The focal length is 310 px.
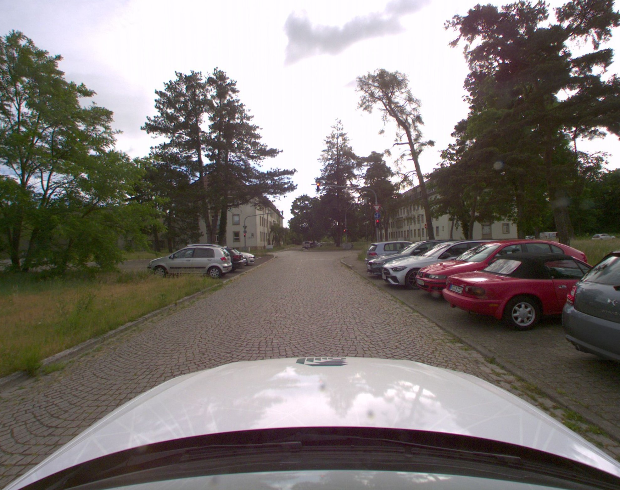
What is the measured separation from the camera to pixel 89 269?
14427mm

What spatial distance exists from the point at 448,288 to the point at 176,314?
5985 millimetres

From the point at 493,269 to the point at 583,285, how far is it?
243 cm

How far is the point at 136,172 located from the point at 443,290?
1155cm

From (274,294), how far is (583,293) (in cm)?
721

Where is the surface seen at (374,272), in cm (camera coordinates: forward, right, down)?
(1264, 270, 111)

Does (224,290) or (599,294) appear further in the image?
(224,290)

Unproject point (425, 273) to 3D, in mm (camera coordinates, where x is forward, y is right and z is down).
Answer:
(7936, 3054, 740)

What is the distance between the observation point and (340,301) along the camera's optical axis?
771cm

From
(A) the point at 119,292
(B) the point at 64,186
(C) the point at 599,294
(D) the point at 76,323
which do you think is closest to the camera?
(C) the point at 599,294

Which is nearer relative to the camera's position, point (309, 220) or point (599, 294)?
point (599, 294)

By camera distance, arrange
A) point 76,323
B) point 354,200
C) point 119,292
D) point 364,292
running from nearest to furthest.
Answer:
point 76,323
point 364,292
point 119,292
point 354,200

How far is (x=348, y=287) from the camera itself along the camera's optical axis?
10.3 m

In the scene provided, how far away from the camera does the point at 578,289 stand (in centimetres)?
353

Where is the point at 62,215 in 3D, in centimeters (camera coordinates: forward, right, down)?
(1176, -933, -111)

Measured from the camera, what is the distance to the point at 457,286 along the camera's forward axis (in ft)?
18.8

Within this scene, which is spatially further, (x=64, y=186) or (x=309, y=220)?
(x=309, y=220)

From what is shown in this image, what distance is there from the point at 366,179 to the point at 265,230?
1263 inches

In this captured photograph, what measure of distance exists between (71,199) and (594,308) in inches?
643

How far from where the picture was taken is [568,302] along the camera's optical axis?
12.1 feet

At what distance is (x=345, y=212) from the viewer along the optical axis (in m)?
56.1

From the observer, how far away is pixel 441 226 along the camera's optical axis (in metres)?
66.7

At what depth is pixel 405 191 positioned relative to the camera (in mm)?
35127
